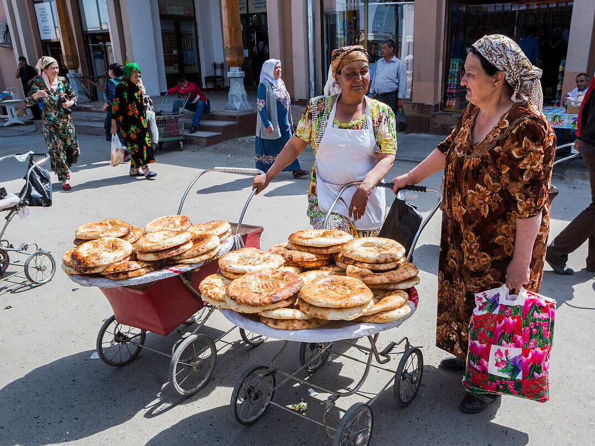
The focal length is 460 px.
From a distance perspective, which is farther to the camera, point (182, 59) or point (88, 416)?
point (182, 59)

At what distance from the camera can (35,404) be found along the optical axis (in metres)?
3.11

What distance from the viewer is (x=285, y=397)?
3.09 m

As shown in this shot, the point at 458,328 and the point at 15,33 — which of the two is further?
the point at 15,33

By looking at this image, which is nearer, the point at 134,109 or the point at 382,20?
the point at 134,109

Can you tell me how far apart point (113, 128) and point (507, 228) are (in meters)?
7.26

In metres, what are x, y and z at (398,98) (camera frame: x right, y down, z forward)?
(2.15, -2.64, 9.83)

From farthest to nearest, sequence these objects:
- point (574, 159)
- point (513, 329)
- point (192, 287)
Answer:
point (574, 159)
point (192, 287)
point (513, 329)

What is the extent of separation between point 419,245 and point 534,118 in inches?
125

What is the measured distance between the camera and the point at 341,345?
144 inches

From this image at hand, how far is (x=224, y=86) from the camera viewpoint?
19763 millimetres

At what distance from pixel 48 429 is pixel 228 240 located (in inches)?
63.2

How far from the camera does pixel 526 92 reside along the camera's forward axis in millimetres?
2405

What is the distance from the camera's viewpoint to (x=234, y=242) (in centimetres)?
327

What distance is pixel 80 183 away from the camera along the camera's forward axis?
8.81m

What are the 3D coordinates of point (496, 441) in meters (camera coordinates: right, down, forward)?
(1.13, 1.25, 2.65)

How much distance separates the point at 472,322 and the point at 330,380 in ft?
3.65

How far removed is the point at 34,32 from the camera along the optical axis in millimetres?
19280

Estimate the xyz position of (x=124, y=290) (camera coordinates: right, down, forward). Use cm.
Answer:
(-106, 42, 285)

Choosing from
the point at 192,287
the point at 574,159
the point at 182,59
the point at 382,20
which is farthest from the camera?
the point at 182,59

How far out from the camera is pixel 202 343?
358 cm

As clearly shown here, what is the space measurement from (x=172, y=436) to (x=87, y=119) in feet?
48.6

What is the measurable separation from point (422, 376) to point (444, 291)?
1.95 feet
